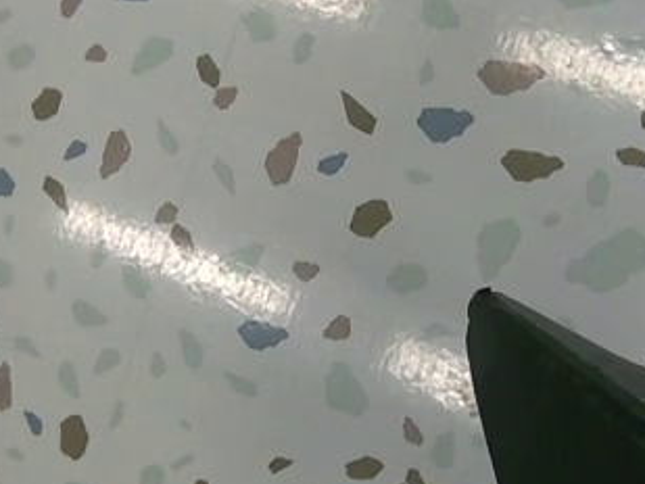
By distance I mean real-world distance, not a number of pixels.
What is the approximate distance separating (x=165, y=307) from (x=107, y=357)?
0.113 ft

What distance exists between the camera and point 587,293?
0.279 meters

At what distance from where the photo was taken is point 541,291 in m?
0.283

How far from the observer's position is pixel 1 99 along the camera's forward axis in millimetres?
340

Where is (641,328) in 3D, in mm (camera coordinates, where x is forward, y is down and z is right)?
(275, 27, 101)

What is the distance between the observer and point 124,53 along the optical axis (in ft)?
1.056

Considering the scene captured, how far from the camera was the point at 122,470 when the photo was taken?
1.089 feet

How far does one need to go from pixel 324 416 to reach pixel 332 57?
0.431 ft

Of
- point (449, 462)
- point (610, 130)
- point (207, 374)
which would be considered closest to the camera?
point (610, 130)

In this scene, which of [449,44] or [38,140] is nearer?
[449,44]

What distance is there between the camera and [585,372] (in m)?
0.107

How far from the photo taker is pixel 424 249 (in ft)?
0.961

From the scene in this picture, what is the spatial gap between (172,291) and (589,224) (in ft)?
0.506

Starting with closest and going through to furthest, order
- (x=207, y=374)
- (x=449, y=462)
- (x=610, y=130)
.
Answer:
1. (x=610, y=130)
2. (x=449, y=462)
3. (x=207, y=374)

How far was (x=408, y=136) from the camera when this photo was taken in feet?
0.959

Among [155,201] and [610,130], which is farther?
[155,201]

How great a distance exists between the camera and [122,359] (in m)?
0.329

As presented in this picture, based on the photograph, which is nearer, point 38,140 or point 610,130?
point 610,130

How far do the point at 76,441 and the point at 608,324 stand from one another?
212 mm

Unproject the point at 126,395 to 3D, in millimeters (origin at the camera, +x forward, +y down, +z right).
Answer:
(330, 62, -80)

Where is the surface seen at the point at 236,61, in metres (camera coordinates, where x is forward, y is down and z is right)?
(0.308, -0.069, -0.033)

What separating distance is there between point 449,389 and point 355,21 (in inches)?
5.27

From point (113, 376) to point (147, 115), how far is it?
107 mm
